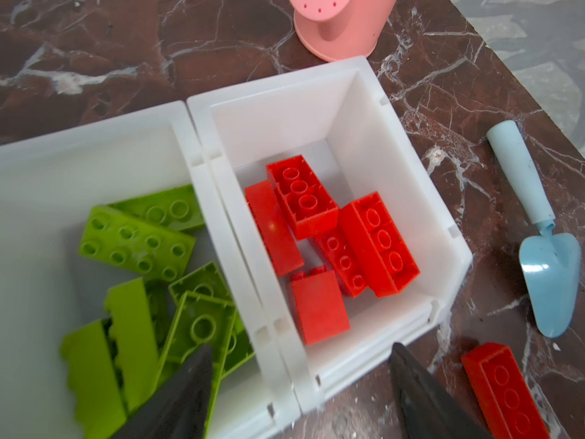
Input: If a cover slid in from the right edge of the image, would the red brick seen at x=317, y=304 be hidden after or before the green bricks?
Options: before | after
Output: before
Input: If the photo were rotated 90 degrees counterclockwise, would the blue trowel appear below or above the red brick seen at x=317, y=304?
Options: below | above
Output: above
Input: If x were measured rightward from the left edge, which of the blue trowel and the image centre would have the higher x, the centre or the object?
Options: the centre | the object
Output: the object
